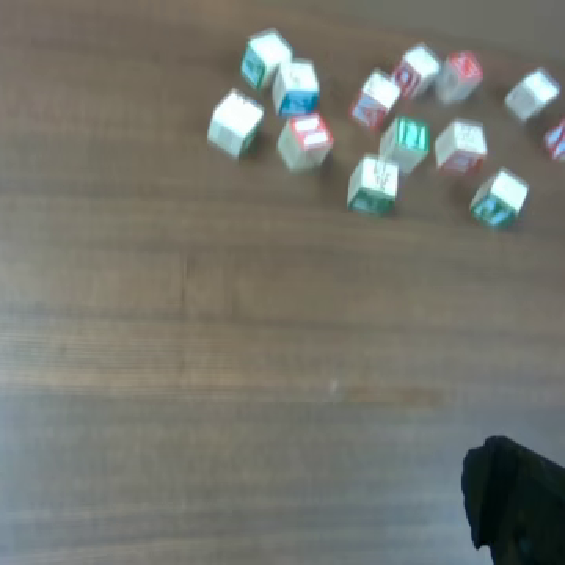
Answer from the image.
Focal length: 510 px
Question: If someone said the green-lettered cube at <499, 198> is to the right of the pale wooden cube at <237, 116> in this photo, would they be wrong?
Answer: no

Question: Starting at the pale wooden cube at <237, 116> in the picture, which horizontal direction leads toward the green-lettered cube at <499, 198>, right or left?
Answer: right

